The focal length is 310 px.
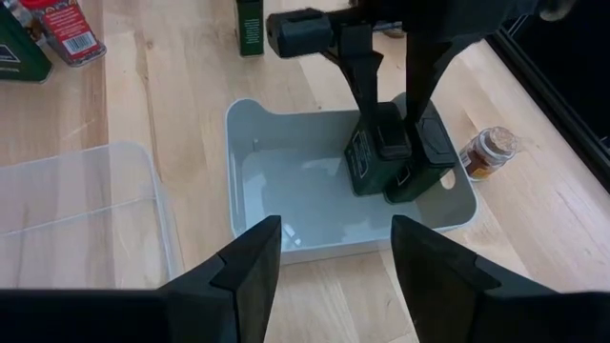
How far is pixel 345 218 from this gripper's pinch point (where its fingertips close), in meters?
0.21

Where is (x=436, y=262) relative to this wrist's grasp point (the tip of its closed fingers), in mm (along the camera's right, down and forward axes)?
(20, 3, -35)

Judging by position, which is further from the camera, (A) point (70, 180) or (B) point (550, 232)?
(B) point (550, 232)

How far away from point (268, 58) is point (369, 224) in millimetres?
251

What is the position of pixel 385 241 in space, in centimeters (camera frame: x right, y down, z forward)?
(6.6, 5.8, 26.1)

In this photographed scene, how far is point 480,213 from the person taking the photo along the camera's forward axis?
333 mm

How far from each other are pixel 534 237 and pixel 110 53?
537mm

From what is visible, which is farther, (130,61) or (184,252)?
(130,61)

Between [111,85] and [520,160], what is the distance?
0.50 meters

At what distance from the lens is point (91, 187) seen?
29.9cm

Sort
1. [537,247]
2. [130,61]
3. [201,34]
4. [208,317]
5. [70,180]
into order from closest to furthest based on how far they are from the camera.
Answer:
[208,317], [70,180], [537,247], [130,61], [201,34]

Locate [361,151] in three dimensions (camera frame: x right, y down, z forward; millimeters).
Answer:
(51, -20, 288)

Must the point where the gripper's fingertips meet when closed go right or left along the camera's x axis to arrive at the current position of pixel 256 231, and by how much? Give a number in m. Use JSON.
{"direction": "left", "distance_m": 0.025}

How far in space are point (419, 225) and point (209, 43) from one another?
40.0cm

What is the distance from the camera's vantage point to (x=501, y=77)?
438mm

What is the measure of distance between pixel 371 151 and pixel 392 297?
0.448 feet

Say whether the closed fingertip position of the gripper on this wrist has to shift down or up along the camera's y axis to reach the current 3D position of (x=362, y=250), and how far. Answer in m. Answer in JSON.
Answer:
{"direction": "down", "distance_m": 0.051}

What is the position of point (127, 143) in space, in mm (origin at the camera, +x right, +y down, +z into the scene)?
(-187, -30, 318)

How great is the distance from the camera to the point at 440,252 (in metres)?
0.07

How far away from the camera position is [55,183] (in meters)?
0.30

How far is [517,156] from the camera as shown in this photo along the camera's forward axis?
374 mm

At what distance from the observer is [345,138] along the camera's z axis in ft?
1.10

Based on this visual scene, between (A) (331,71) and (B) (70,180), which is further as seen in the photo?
(A) (331,71)

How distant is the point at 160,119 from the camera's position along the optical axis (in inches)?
13.54

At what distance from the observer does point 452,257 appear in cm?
7.2

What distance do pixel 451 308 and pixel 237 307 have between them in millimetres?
46

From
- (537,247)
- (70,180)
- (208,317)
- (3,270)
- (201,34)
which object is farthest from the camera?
(201,34)
